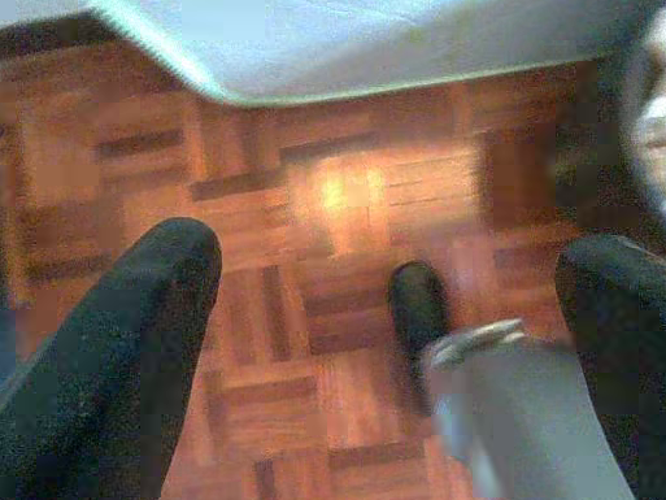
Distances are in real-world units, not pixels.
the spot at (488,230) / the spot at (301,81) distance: 28.5 centimetres
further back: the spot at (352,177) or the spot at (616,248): the spot at (352,177)
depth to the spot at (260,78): 55.5 centimetres
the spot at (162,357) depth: 7.2 centimetres
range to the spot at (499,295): 63.3 centimetres
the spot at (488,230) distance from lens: 63.4 centimetres
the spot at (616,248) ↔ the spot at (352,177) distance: 57.1 centimetres
